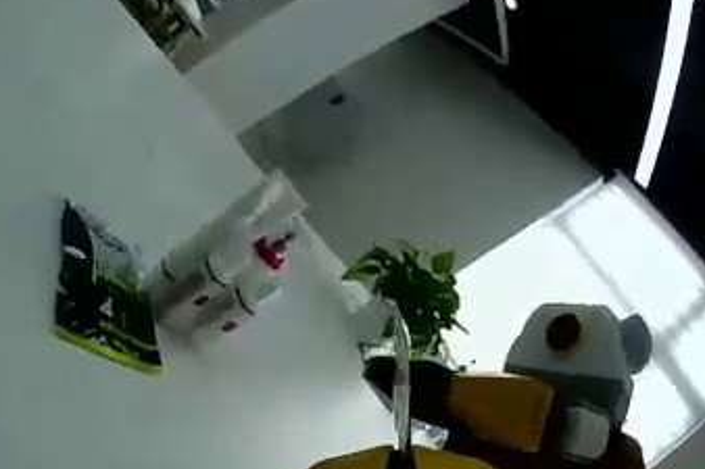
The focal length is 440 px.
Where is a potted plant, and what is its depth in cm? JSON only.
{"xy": [405, 276], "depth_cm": 129.8}
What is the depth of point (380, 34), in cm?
292.3
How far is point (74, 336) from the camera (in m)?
0.256
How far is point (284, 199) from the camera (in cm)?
40.9
